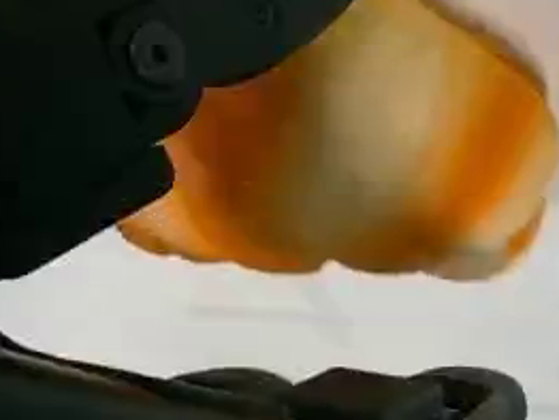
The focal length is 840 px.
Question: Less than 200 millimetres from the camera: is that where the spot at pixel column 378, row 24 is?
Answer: Yes.

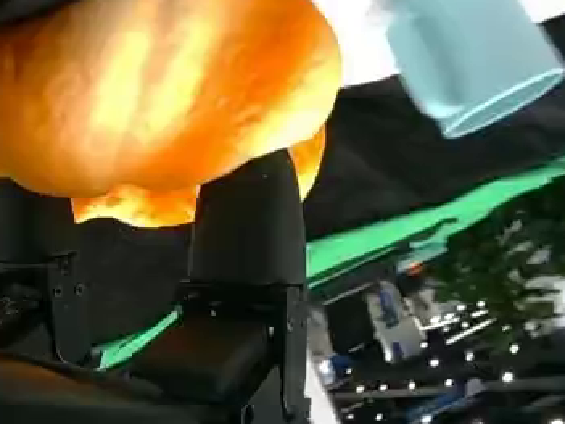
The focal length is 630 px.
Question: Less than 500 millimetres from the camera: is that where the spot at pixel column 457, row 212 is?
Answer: No.

